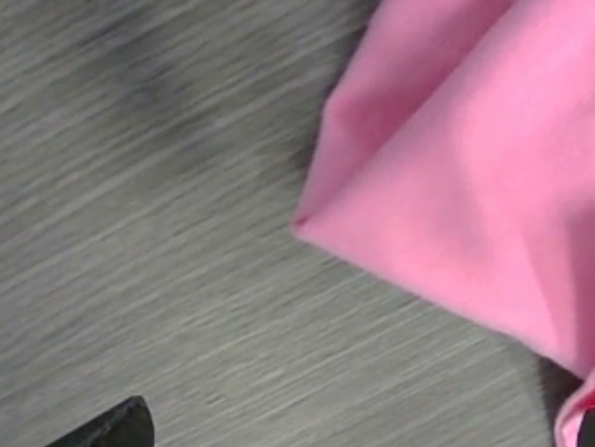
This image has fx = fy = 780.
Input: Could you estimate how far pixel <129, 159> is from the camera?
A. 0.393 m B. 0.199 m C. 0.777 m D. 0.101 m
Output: B
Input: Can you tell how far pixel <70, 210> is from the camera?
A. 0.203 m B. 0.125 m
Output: A
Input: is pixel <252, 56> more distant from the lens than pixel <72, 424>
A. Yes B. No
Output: B
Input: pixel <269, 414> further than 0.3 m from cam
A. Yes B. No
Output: B
